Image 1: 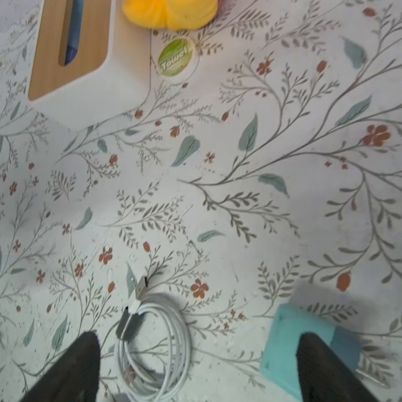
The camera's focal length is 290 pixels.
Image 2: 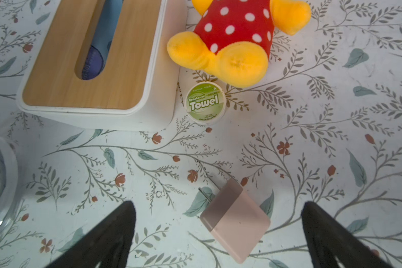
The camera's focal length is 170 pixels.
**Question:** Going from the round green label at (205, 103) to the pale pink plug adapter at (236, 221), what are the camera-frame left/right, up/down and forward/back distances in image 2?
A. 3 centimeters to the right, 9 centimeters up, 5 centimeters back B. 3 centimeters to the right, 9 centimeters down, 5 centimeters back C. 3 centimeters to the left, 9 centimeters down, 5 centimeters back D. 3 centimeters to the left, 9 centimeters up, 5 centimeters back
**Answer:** B.

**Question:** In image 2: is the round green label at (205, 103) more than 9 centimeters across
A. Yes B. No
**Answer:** B.

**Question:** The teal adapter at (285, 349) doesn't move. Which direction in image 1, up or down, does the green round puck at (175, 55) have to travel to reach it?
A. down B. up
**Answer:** A.

